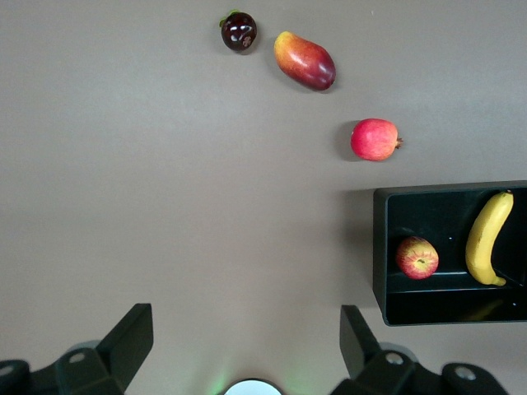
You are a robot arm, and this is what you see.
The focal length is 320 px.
Drag the apple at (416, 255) horizontally toward the nearest side edge of the frame. Which of its sides is at the front, right or left? Return JSON. -> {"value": "right"}
To lose sight of the box at (438, 213) as quickly as possible by panning, which way should the camera go, left or right? Return JSON. -> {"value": "left"}
Where would you grab the apple, its right or left side, to pull it out toward the nearest side edge of the image? Return JSON. -> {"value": "right"}
The banana would fall on which page of a book spread, right or left, if the image is printed as-is? Return JSON. -> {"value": "right"}
